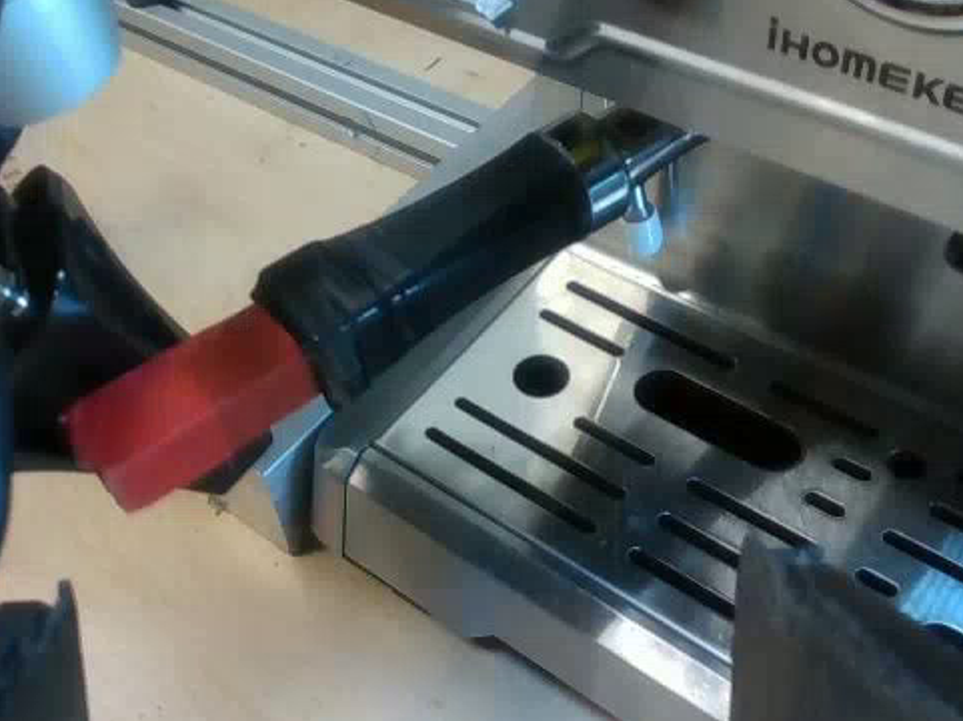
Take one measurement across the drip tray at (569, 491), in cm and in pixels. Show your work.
Physical size ≈ 13.0 cm
Edge pixels: (581, 691), (783, 347)
Size in the image = √((783 - 581)² + (691 - 347)²) = 399 px
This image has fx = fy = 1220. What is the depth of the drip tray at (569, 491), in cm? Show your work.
Depth = focal length × physical size / size in the image = 1220 × 13.0 / 399 = 39.7 cm
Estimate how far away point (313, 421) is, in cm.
41.5
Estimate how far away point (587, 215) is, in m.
0.296
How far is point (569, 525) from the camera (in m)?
0.370
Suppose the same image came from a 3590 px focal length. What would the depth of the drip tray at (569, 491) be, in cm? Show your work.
Depth = focal length × physical size / size in the image = 3590 × 13.0 / 399 = 117.0 cm
